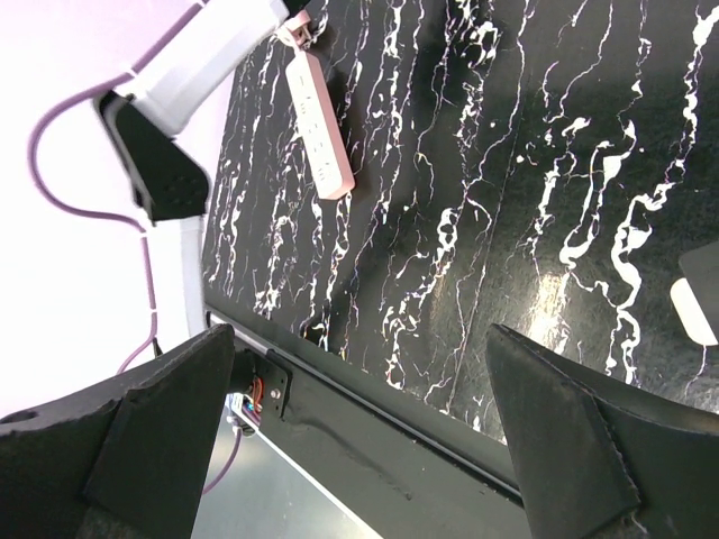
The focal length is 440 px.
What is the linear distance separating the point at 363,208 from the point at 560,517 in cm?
47.0

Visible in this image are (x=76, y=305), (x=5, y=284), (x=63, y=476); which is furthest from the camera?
(x=76, y=305)

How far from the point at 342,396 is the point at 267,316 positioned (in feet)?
0.645

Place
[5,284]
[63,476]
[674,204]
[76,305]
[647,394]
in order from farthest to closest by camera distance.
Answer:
[76,305] > [5,284] > [674,204] > [647,394] > [63,476]

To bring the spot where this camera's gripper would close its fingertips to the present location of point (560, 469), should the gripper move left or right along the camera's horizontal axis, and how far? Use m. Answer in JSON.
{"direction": "right", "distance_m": 0.044}

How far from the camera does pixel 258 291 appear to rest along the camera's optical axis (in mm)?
691

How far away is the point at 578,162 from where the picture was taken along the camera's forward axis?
368 mm

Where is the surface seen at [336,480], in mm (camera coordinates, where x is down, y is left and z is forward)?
(251, 34, 535)

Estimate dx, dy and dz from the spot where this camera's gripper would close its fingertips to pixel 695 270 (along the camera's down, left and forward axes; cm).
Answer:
(-2.2, -18.0, 8.4)

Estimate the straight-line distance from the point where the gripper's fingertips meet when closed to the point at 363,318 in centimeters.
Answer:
38.1

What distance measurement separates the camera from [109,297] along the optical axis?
802 millimetres

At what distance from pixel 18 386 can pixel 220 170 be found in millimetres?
505

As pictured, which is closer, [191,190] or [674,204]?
[674,204]

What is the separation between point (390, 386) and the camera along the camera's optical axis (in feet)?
1.622

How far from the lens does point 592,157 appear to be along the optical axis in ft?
1.181

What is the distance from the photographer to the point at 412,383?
47.0cm

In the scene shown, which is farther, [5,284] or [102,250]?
[102,250]

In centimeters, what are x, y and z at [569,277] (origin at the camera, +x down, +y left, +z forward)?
(0.3, -17.2, 36.7)

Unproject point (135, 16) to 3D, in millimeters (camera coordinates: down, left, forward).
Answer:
(-433, 383, 729)

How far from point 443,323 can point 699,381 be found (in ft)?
0.700

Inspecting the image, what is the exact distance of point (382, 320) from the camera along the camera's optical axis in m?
0.507

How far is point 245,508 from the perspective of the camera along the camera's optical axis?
674 mm

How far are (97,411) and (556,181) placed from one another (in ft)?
1.264

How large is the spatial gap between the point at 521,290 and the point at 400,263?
0.145 metres

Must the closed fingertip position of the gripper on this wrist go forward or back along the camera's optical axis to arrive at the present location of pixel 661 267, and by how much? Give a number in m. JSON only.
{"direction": "forward", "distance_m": 0.172}

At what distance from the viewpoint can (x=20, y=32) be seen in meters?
0.638

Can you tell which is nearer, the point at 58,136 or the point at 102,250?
the point at 58,136
